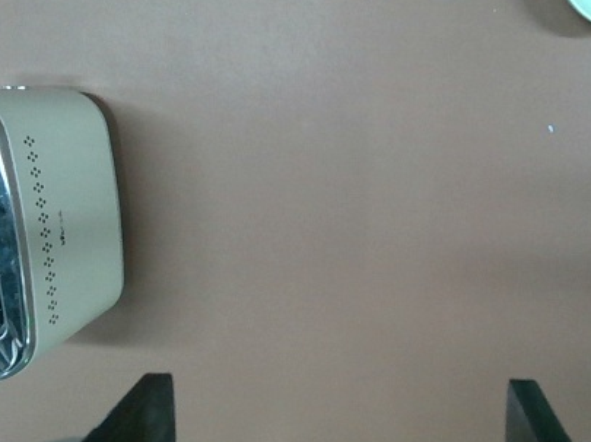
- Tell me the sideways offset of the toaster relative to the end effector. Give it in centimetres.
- Around 28.1 cm left.
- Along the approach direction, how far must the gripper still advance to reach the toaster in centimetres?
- Approximately 28.6 cm.
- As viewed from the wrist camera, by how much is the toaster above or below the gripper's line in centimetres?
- Approximately 0.8 cm up.
